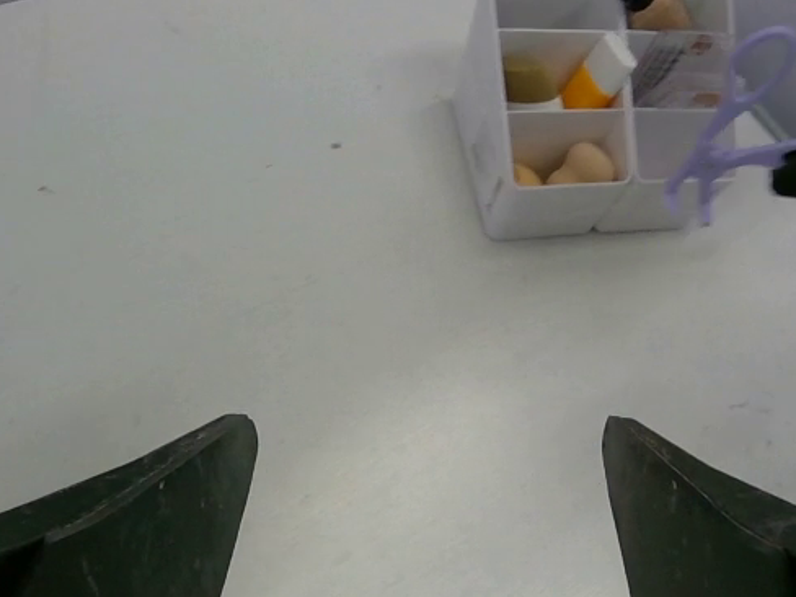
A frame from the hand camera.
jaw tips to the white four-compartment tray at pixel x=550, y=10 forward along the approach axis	42.6 centimeters
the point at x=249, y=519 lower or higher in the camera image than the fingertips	Lower
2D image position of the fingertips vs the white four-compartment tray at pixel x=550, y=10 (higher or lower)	Lower
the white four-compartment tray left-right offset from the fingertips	Right 7.9 centimeters
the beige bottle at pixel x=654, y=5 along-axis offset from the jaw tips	38.6 centimeters
